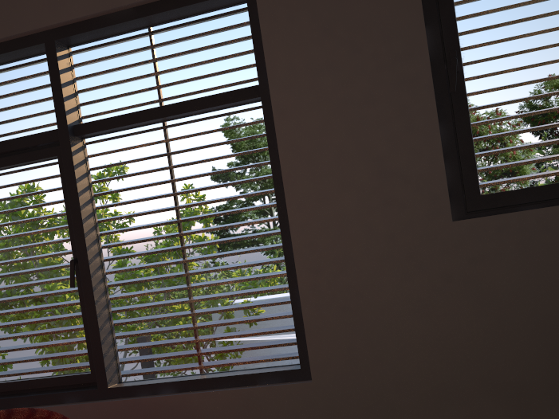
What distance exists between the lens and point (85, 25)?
3671 mm

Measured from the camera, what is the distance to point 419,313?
3.16 meters

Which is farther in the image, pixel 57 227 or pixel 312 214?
pixel 57 227

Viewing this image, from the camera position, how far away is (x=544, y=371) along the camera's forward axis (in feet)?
9.89

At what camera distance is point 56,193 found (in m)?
3.84

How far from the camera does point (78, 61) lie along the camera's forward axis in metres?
3.82

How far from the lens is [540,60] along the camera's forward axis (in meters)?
3.13

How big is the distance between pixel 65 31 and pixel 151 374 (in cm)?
183

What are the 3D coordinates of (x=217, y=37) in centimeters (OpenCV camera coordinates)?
(-31, -85, 362)

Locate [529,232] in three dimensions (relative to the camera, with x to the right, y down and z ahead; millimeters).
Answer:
(1073, 99, 3049)

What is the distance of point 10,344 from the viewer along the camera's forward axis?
3891 millimetres

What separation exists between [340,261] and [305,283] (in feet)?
0.65

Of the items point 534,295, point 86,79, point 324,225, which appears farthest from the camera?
point 86,79

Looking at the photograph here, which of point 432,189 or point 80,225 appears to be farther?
point 80,225

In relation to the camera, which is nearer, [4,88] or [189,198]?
[189,198]

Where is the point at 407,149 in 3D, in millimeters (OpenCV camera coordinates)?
(567, -265, 3193)

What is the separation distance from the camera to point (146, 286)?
369cm

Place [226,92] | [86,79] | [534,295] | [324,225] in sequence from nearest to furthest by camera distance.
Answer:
[534,295], [324,225], [226,92], [86,79]

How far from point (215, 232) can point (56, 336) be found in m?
1.09

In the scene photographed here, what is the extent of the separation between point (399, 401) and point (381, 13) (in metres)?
1.74

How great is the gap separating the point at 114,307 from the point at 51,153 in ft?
2.91

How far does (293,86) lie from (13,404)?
7.39 feet

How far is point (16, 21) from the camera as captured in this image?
3.72 meters
